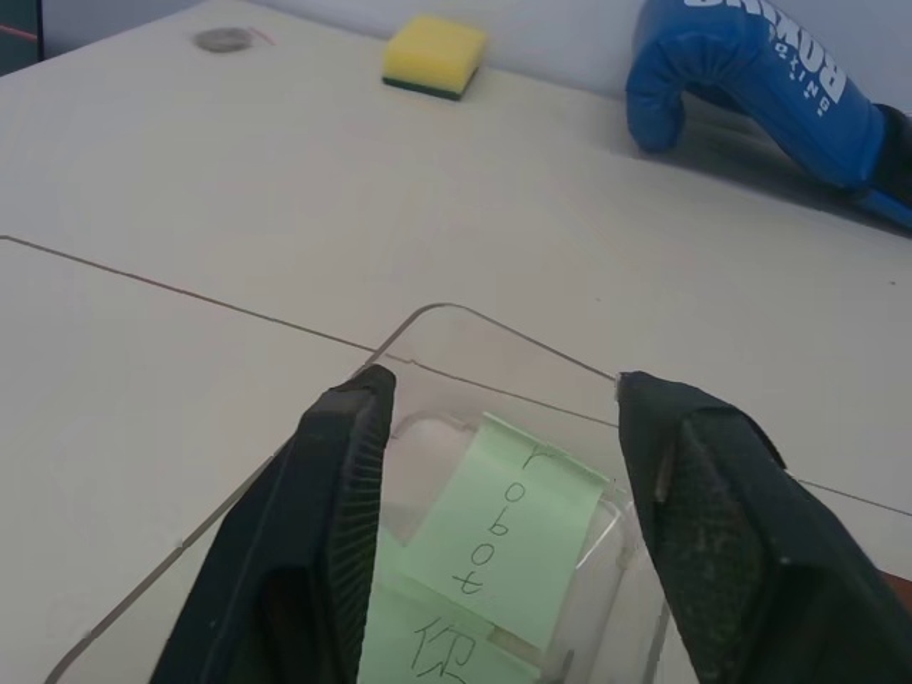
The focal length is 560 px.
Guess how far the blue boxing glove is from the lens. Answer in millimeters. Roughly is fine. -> 364 mm
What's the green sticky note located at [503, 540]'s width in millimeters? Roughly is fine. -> 49 mm
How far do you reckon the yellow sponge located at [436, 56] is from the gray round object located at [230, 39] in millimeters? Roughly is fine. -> 193 mm
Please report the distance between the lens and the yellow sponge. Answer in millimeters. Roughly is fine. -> 473 mm
